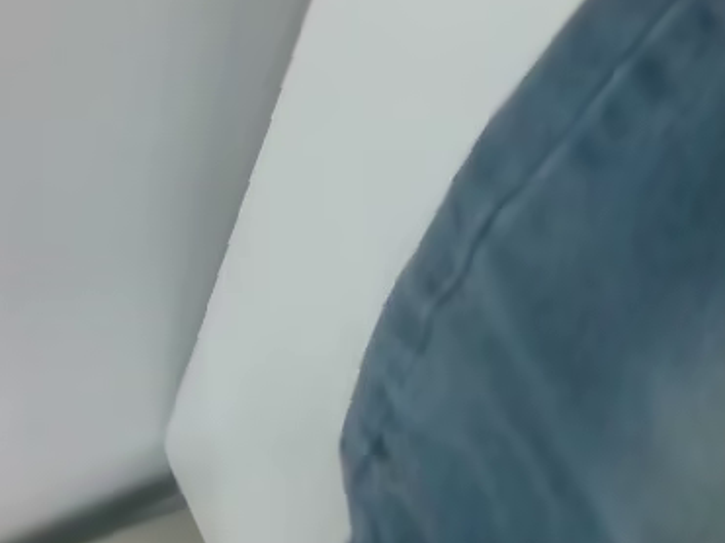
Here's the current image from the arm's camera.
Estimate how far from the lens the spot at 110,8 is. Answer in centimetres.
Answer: 41.6 centimetres
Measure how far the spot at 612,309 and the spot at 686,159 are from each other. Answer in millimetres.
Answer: 50 millimetres
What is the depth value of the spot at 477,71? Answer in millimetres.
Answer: 298 millimetres
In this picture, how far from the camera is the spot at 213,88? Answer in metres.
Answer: 0.496 metres
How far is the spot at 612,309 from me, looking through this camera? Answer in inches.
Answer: 10.7 inches
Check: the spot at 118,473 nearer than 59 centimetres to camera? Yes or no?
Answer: no
